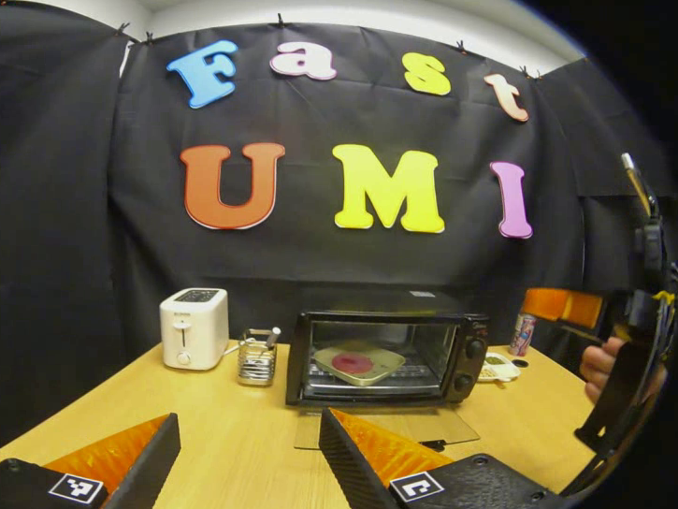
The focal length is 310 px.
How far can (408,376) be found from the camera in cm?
50.2

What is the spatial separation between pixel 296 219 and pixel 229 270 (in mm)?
253

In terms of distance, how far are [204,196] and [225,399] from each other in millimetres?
636

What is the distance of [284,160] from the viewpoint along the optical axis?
2.759ft

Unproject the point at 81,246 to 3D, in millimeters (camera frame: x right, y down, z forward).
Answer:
(-675, -48, 584)

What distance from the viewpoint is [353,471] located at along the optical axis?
87mm

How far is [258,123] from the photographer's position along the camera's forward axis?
0.826 metres

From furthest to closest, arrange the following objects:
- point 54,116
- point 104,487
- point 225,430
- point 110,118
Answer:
point 110,118, point 54,116, point 225,430, point 104,487

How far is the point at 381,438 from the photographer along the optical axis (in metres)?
0.106

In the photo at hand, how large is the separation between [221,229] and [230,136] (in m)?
0.338

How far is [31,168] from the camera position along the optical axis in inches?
15.95

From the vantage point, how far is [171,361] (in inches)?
19.75

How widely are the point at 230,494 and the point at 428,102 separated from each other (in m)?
1.203

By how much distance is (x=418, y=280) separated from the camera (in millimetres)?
871

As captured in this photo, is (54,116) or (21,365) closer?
(21,365)

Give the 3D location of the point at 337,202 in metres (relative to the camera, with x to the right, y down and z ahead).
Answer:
(0.000, -0.169, 0.858)

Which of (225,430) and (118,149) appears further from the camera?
(118,149)
